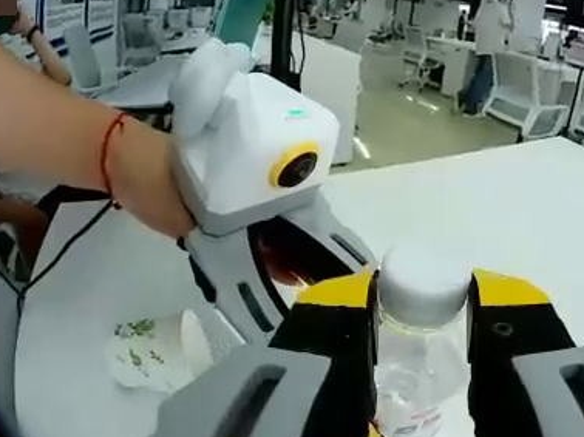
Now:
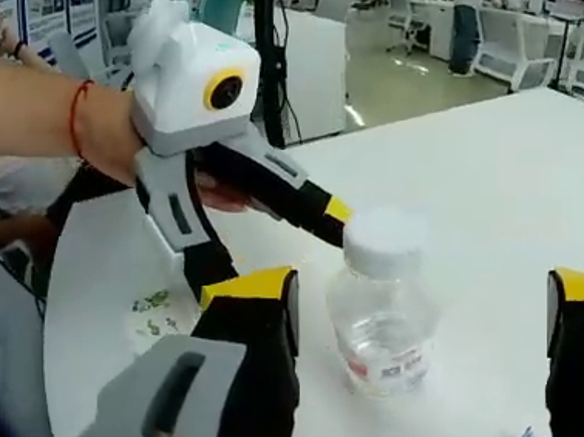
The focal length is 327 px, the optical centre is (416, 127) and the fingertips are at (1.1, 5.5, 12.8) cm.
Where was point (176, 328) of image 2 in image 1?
[162, 360]
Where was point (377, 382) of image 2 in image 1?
out of view
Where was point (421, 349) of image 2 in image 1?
[442, 409]
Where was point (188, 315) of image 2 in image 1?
[174, 350]
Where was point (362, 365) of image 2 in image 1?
[379, 419]
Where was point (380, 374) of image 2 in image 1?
[395, 431]
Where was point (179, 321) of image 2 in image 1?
[164, 356]
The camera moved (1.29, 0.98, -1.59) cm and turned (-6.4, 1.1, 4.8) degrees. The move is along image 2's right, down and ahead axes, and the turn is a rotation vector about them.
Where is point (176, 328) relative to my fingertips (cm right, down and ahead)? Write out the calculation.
Same point in image 1: (162, 360)
Lens distortion: too large to triangulate
Depth by eye ≈ 15.3 cm
Right of the camera ≈ -17.3 cm
Down from the camera ≈ 14.6 cm
From the fingertips = (right, down, depth) - fingertips = (-17.3, 14.6, 15.3) - (1.1, 5.5, 12.8) = (-18.4, 9.1, 2.5) cm
Between the fingers? no
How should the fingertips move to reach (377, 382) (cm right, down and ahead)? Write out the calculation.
Same point in image 1: out of view, so can't triangulate
Depth by eye ≈ 14.3 cm
Right of the camera ≈ -2.2 cm
Down from the camera ≈ 14.6 cm
From the fingertips = (right, down, depth) - fingertips = (-2.2, 14.6, 14.3) - (1.1, 5.5, 12.8) = (-3.3, 9.1, 1.5) cm
Between the fingers? no
